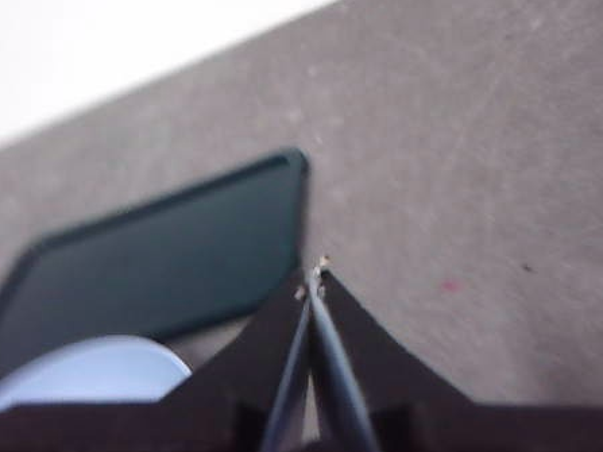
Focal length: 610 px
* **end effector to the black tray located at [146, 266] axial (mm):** 262
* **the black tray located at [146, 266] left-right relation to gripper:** left
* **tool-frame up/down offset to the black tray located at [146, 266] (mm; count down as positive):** 142
